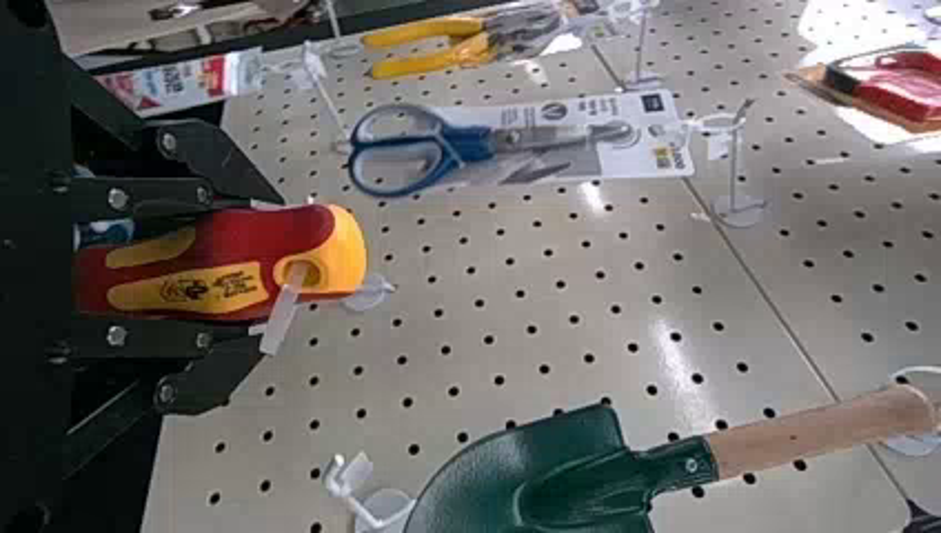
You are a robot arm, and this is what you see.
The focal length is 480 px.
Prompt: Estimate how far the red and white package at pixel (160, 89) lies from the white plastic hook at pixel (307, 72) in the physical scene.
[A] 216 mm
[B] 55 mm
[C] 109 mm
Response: C

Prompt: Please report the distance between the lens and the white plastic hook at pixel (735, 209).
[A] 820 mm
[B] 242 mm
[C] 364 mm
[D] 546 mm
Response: C

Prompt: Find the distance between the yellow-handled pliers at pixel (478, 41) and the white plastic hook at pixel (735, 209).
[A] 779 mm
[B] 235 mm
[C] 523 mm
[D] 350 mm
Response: B

